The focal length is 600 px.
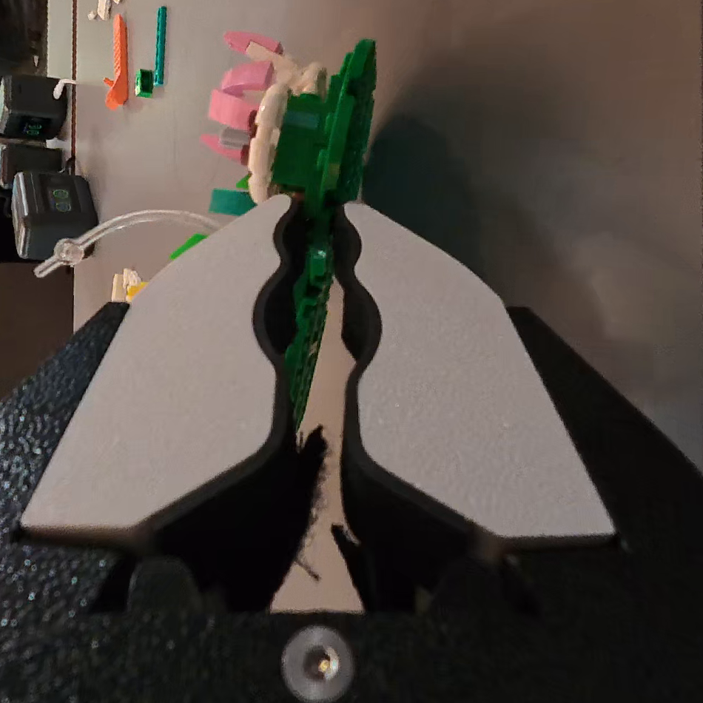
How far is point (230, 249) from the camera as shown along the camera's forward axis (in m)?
0.10

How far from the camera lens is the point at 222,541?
73mm

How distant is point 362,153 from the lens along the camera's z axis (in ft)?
0.48

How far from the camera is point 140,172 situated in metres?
0.39

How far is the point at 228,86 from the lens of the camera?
0.15 m

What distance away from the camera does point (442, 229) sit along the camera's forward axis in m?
0.17

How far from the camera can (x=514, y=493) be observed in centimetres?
7.3
